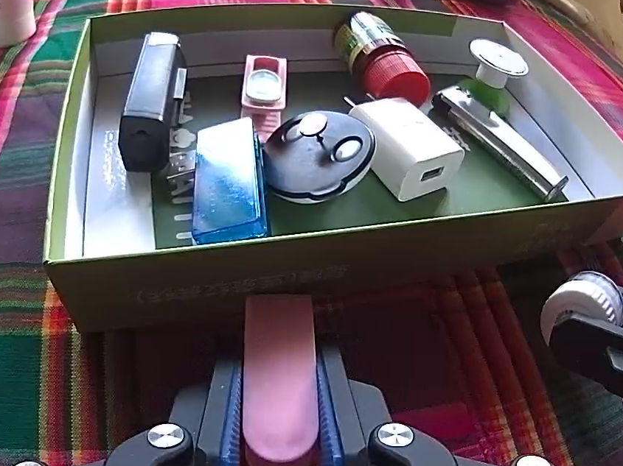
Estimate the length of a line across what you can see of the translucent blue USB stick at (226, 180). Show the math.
Real size ≈ 2.3 cm
Endpoints: (194, 183), (263, 177)
Size in the image = √((263 − 194)² + (183 − 177)²) = 69 px
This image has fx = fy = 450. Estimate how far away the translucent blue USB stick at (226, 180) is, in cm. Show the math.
Distance from the camera = focal length × real size ÷ size in the image = 450 × 2.3 ÷ 69 = 15.0 cm
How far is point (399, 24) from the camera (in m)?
0.226
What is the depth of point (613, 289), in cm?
11.3
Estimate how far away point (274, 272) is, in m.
0.120
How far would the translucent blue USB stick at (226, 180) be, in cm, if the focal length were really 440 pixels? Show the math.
Distance from the camera = focal length × real size ÷ size in the image = 440 × 2.3 ÷ 69 = 14.7 cm
